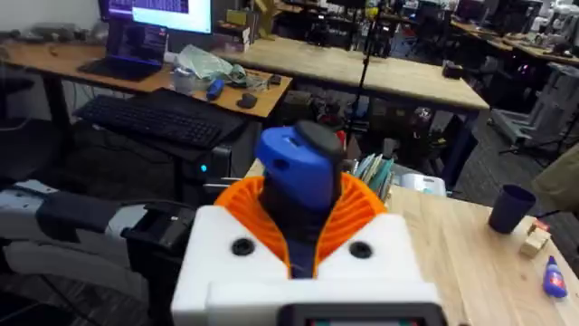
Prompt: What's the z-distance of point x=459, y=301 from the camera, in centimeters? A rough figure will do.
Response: About 60cm.

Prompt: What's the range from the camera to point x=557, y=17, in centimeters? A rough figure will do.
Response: About 380cm.

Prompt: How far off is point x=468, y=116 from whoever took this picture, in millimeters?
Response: About 2063mm.

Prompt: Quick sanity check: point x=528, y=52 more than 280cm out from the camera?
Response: Yep.

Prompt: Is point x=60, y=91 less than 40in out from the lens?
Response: Nope.

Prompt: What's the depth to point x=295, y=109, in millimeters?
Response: About 2769mm.

